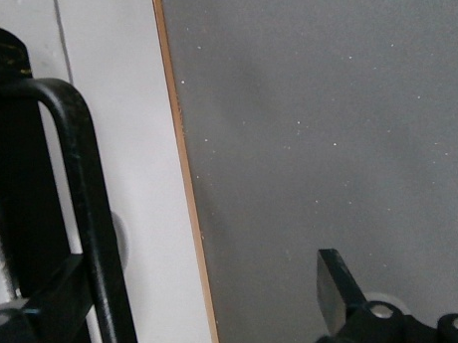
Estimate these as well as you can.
1. Q: lateral offset of the black handle at x=78, y=185 from the end effector's fingertips. [inches] Reply in plain English.
I need to move sideways to line up with the black handle at x=78, y=185, and the move is 1.7in left.
2. vertical distance from gripper axis to the black handle at x=78, y=185 (end-effector frame) (inches)? Reply in plain English.
The up/down offset of the black handle at x=78, y=185 from the tool axis, in the gripper's own frame, is 1.8in up.
